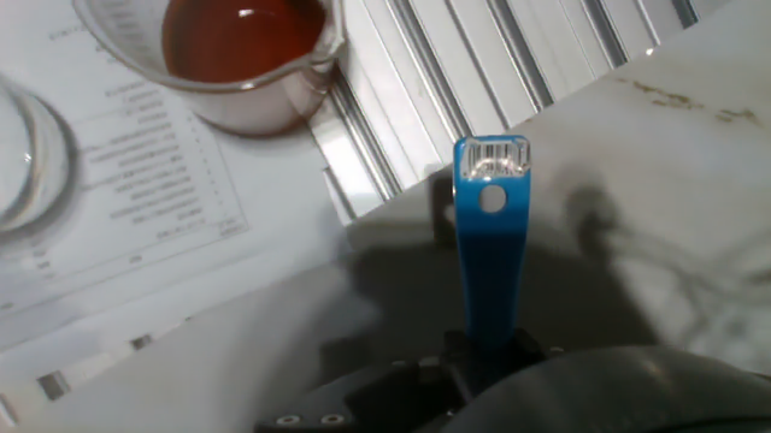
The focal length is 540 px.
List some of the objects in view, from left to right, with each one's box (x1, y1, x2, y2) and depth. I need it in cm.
1. glass beaker: [0, 76, 69, 233]; 22.1 cm
2. white printed paper: [0, 0, 342, 364]; 25.2 cm
3. glass beaker: [73, 0, 345, 135]; 19.4 cm

